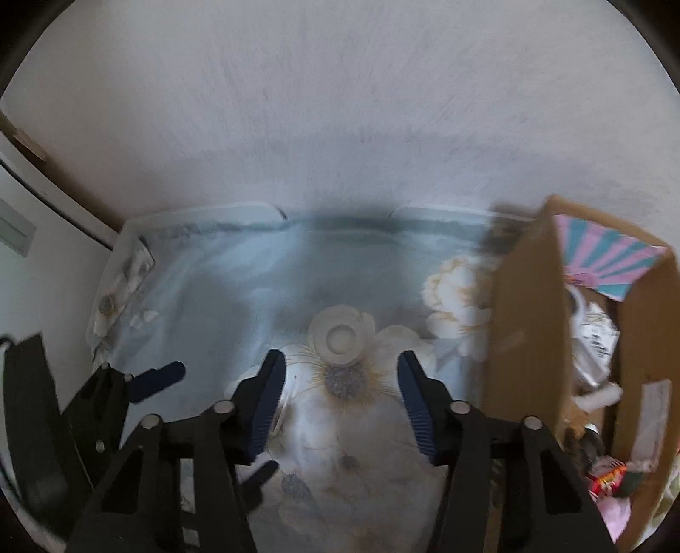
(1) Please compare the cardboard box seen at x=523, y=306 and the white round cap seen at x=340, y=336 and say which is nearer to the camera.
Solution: the cardboard box
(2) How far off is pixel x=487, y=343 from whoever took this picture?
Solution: 18.8 cm
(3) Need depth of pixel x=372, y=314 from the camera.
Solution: 21.6 cm
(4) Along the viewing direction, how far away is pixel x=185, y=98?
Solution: 10.9 cm
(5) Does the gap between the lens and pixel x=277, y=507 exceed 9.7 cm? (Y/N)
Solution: Y
